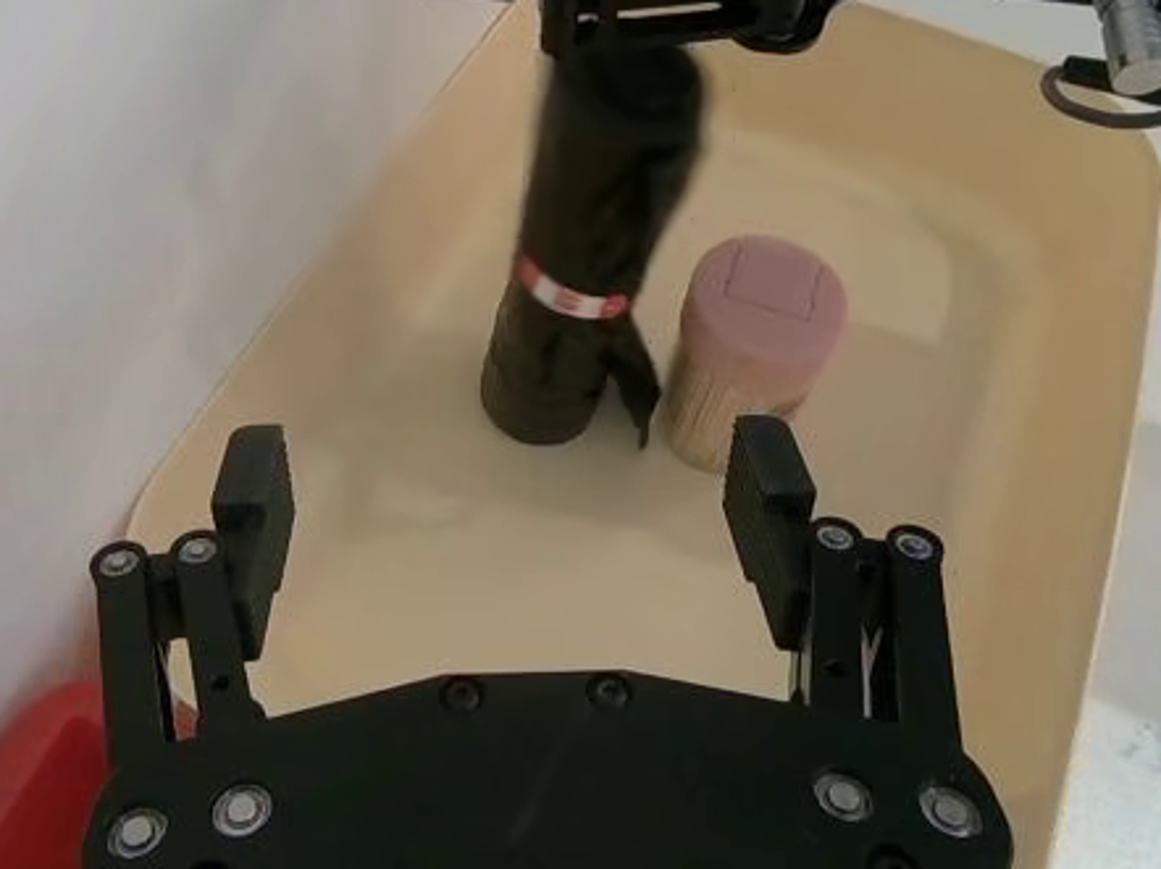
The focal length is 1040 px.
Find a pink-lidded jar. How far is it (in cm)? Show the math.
Pixel: (763, 318)
Endpoints: (680, 323), (809, 387)
Span in pixels = sqrt((809 - 680)^2 + (387 - 323)^2) = 144 px
True span ≈ 4.7 cm
Depth = focal length * true span / span in pixels = 1040 * 4.7 / 144 = 33.9 cm
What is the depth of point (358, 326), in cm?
41.5
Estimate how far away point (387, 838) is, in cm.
9.5
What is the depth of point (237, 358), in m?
0.349
